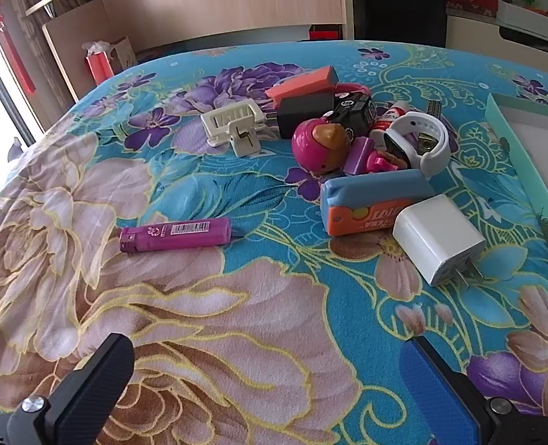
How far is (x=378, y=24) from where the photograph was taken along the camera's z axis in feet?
3.54

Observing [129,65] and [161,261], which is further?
[129,65]

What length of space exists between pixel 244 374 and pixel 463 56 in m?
0.51

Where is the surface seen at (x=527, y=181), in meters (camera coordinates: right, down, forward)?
(0.201, -0.036, 0.193)

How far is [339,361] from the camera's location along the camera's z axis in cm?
14.3

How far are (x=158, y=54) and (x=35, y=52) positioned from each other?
64.0cm

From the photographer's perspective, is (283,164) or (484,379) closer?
(484,379)

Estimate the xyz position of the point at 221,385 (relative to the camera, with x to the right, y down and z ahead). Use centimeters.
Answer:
(-2.6, 8.0, 14.2)

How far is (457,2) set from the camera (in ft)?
3.39

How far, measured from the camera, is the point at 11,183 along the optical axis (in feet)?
0.93

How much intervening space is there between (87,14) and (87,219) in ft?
5.14

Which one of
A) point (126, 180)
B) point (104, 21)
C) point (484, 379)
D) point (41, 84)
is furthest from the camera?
point (104, 21)

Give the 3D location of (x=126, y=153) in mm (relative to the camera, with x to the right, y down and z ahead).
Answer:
(-154, -75, 305)

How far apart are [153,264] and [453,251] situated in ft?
0.60

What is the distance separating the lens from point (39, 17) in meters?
0.92

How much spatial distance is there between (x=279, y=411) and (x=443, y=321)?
9.6 cm

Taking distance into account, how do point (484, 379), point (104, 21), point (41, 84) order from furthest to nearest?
point (104, 21) → point (41, 84) → point (484, 379)

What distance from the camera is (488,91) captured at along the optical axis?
1.033 ft

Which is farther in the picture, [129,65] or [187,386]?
[129,65]

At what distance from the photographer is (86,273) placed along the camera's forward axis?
0.20m

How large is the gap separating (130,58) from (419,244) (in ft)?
4.96

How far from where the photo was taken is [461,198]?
0.21 meters

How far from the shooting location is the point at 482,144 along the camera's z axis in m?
0.25
